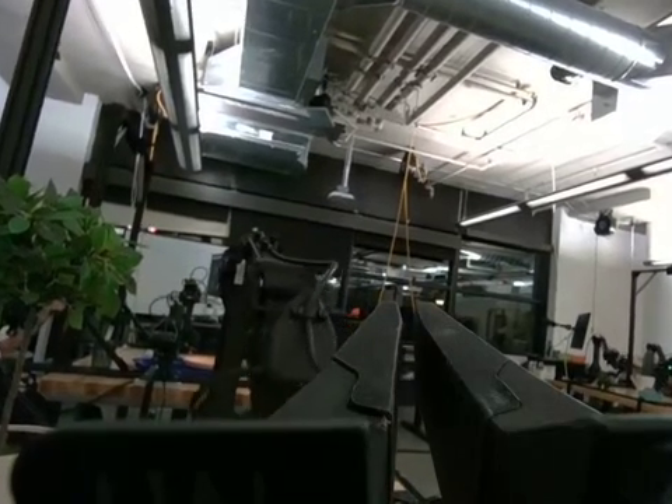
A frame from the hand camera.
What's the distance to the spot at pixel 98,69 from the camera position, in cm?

It's roughly 403.8 centimetres from the lens.

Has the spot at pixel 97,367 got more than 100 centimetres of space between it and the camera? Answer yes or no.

yes

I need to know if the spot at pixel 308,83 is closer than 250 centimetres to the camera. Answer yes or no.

no

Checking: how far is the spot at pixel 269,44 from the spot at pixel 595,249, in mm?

About 4231 millimetres apart.

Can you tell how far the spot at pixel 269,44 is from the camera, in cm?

Depth: 307.9 centimetres.

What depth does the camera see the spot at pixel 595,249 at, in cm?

The camera is 508.9 centimetres from the spot at pixel 595,249.

